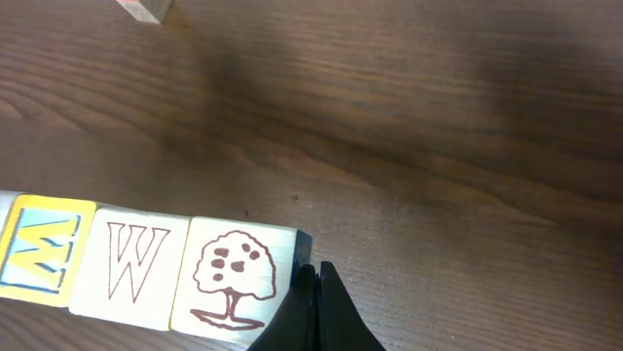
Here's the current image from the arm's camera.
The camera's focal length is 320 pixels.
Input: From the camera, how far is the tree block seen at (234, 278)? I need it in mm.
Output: 81 millimeters or so.
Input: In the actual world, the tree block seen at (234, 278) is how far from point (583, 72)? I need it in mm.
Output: The distance is about 250 millimeters.
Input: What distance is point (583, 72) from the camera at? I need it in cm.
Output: I'd say 20.3 centimeters.
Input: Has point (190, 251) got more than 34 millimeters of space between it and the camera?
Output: Yes.
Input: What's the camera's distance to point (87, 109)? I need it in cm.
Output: I'd say 28.9 centimeters.
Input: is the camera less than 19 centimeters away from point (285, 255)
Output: Yes.
